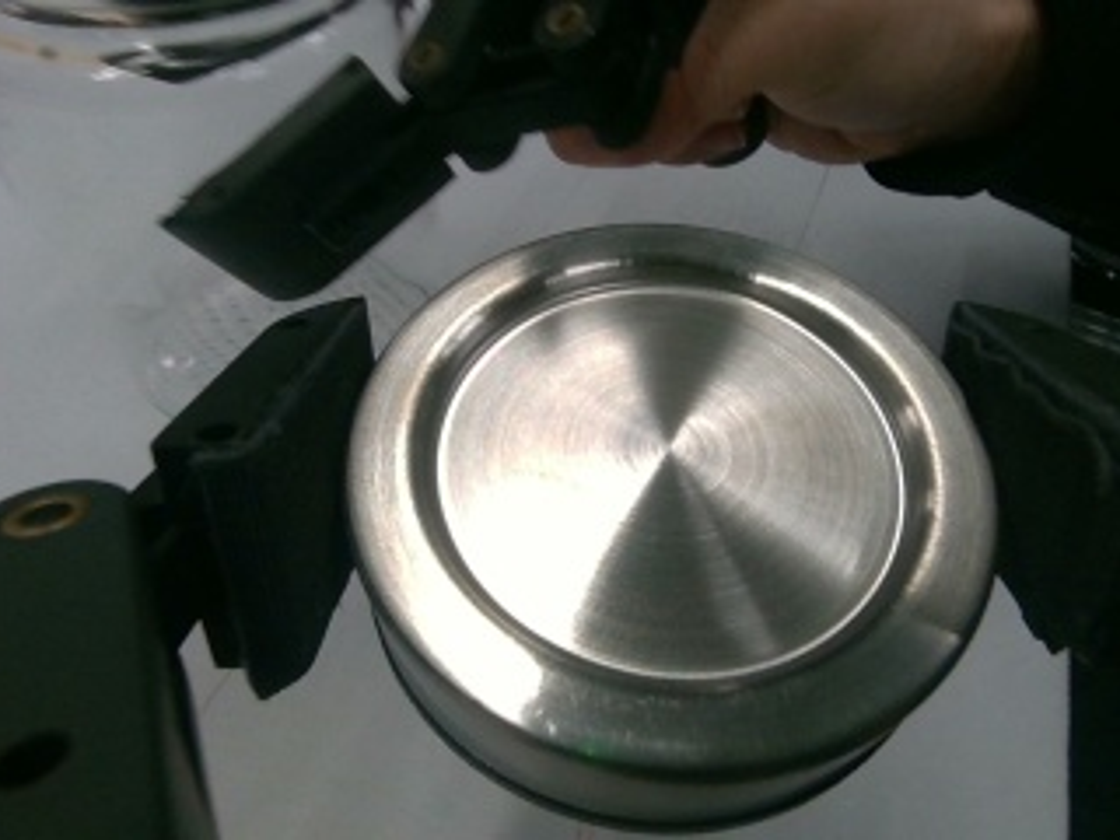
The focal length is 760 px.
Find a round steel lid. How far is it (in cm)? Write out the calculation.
Pixel: (673, 481)
Opposite edges: (378, 615), (965, 420)
Size in the image = √((965 − 378)² + (615 − 420)²) = 619 px
Real size ≈ 6.6 cm
Distance = focal length × real size / size in the image = 760 × 6.6 / 619 = 8.1 cm
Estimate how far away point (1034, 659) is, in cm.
20.8
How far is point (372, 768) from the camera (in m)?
0.173
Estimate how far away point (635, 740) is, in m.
0.065
